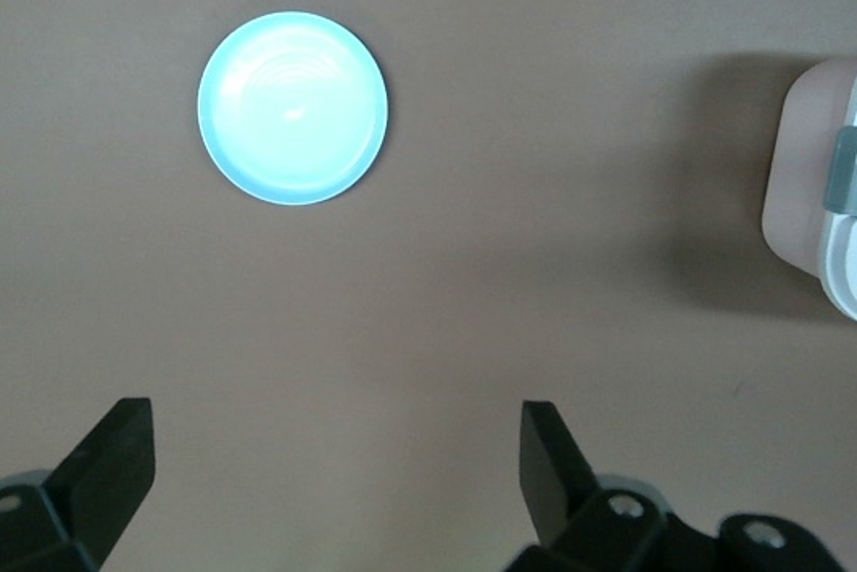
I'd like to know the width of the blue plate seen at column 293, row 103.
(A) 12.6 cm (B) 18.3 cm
(B) 18.3 cm

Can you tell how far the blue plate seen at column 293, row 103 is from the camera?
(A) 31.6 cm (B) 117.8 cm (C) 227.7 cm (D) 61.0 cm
(D) 61.0 cm

